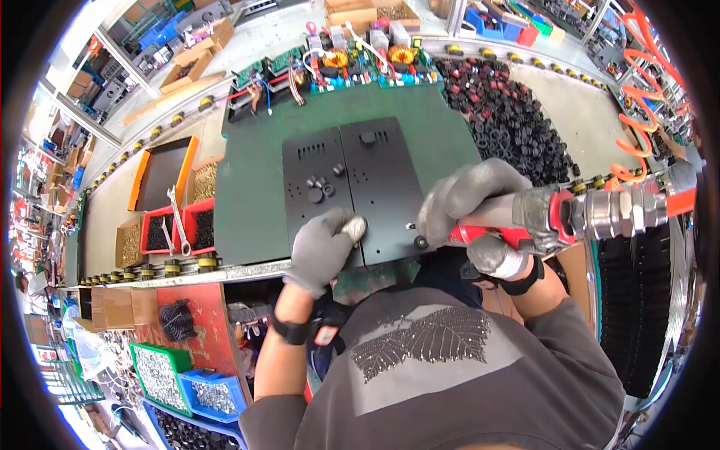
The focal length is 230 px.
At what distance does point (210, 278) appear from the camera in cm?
40.7

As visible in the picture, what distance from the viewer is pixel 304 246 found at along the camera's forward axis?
285mm

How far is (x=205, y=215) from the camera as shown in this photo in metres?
0.50

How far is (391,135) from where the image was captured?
431mm

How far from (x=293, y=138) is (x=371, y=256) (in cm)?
29.1

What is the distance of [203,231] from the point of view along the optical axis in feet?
1.63

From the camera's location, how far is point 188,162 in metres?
0.55

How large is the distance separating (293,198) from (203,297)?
306 mm

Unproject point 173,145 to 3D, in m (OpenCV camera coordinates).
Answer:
(-0.699, -0.296, 0.614)

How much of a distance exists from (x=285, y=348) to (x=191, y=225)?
0.42 meters

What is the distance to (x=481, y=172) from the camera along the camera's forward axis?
127 mm

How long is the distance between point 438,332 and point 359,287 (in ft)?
2.81

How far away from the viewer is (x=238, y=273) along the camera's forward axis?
1.330 ft

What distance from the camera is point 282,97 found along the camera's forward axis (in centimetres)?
49.0

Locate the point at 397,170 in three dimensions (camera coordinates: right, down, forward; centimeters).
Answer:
(7.0, -10.0, 41.7)

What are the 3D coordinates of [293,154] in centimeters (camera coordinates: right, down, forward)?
(-13.4, -14.0, 43.5)
